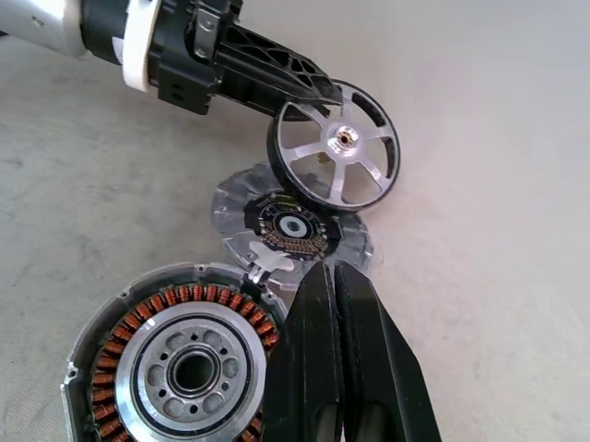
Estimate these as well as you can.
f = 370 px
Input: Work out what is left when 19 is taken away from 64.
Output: 45
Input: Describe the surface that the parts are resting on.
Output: a plain grey surface
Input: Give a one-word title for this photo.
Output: Disassembly
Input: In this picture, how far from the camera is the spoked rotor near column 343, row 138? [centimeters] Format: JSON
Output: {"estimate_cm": 21.7}
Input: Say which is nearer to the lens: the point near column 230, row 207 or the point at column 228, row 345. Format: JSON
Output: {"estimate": "point at column 228, row 345"}
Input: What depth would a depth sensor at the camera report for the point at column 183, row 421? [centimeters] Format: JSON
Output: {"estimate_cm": 13.8}
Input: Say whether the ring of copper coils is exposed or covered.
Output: exposed
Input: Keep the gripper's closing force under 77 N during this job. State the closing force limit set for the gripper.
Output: 77 N
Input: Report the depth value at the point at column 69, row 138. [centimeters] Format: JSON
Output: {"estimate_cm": 23.0}
